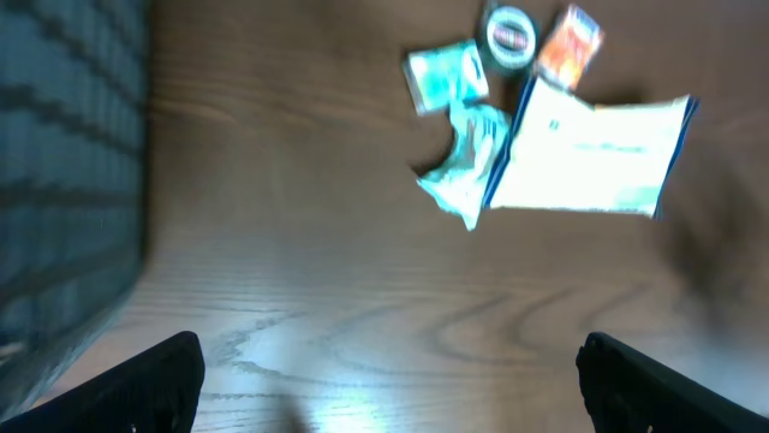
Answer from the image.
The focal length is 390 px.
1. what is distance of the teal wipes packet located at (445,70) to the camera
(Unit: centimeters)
37.6 centimeters.
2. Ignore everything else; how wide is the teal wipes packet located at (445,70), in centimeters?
5.2 centimeters.
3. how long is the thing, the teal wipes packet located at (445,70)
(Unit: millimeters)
76 millimeters.
